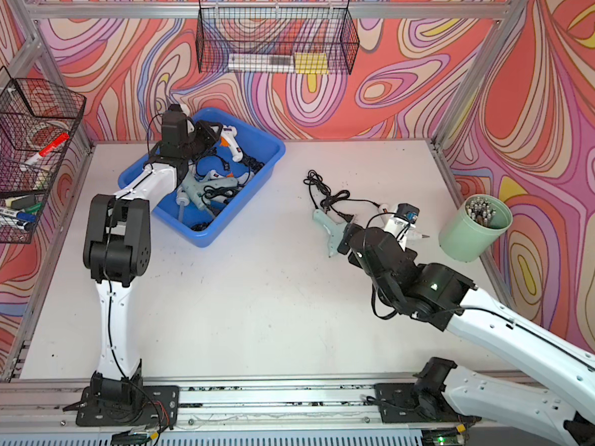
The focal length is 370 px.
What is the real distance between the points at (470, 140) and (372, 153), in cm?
28.6
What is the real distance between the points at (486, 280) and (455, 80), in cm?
57.4
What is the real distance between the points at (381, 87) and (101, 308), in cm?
96.5
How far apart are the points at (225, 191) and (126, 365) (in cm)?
51.9
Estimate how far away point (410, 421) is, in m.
0.727
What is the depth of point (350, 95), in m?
1.146
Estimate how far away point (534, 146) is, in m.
0.851
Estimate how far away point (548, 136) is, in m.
0.813
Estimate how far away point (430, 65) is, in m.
1.061
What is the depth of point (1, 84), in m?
0.817
